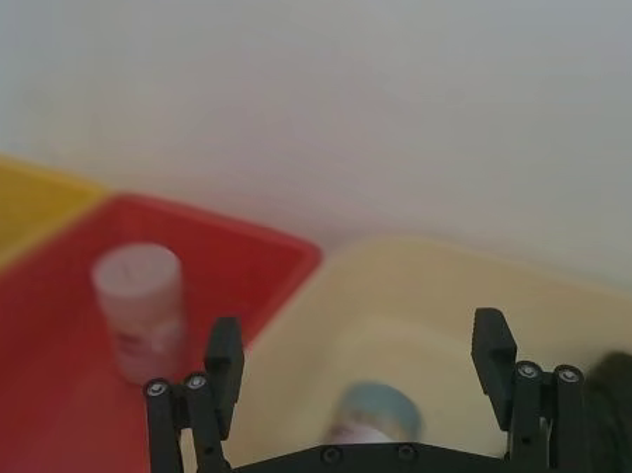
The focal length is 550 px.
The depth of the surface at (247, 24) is 40.5 cm.
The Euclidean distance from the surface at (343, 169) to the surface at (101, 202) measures 18.8 cm.
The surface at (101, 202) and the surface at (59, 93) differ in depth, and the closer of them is the surface at (101, 202).
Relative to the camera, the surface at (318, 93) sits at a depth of 41.0 cm.
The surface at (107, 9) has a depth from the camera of 46.0 cm.
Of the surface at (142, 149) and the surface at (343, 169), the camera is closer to the surface at (343, 169).
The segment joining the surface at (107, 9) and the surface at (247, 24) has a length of 14.1 cm.
